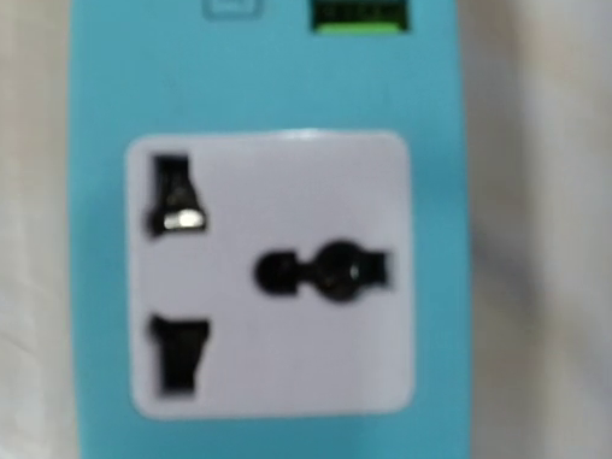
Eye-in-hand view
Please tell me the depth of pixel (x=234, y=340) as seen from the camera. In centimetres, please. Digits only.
7

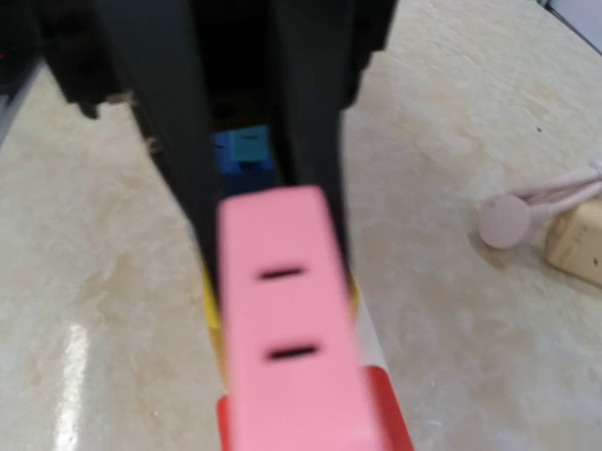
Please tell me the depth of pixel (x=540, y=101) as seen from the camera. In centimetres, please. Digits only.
47

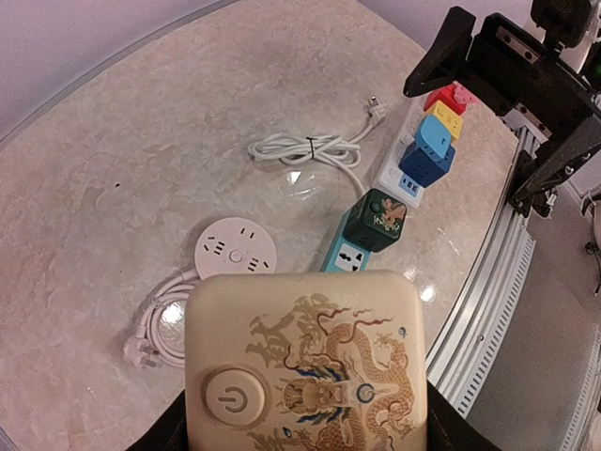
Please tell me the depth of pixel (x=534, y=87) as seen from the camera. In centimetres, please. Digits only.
18

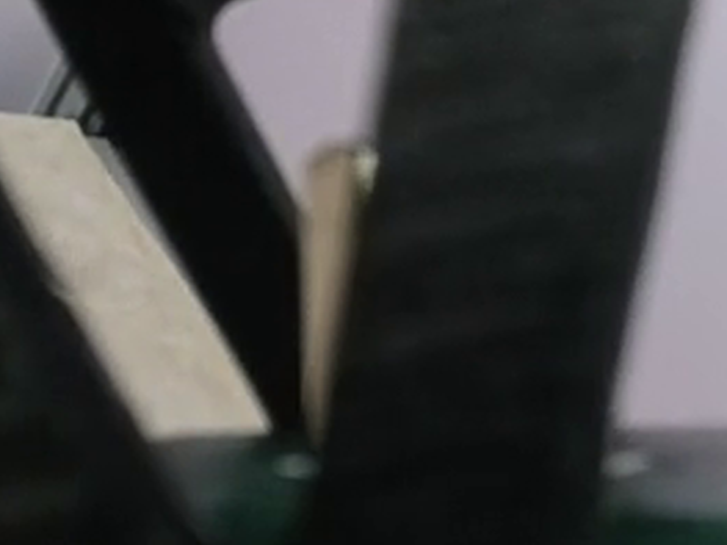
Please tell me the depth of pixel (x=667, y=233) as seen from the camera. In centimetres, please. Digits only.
60

